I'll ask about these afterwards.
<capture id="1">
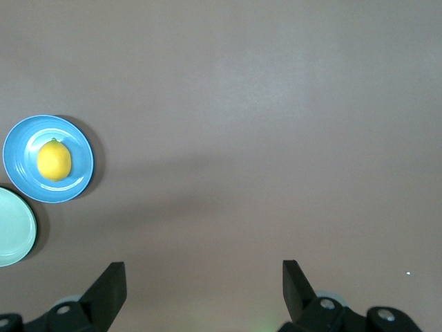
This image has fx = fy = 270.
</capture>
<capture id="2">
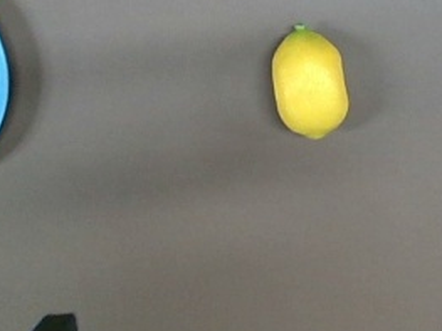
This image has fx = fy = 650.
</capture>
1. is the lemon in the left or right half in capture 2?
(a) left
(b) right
(b) right
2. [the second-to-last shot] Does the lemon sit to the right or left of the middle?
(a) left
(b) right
(a) left
